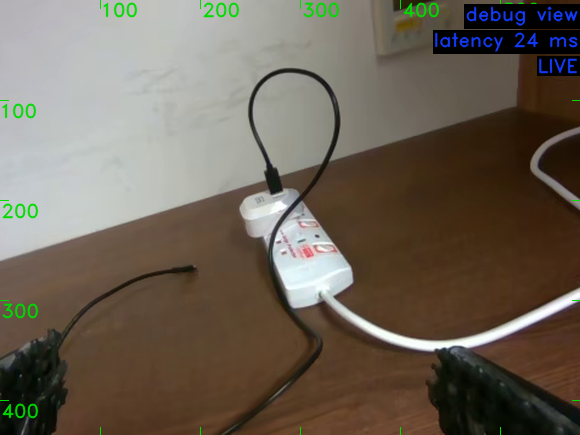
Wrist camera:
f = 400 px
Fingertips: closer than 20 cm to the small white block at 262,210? Nope.
